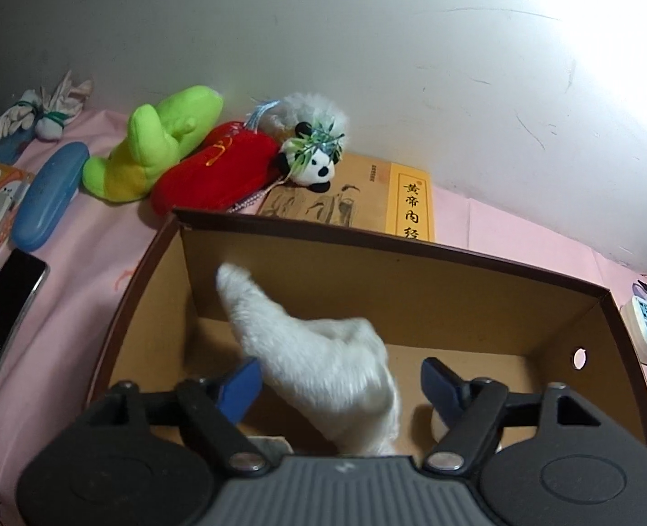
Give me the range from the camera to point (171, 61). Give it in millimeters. 386 millimeters, roughly.
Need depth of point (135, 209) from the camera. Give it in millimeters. About 344 millimeters.
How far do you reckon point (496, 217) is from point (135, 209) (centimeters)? Somewhere around 46.5 centimeters.
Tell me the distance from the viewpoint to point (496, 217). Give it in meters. That's 0.428 meters.
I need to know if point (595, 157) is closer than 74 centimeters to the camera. yes
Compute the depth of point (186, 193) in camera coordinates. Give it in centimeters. It's roughly 30.9 centimeters from the lens.
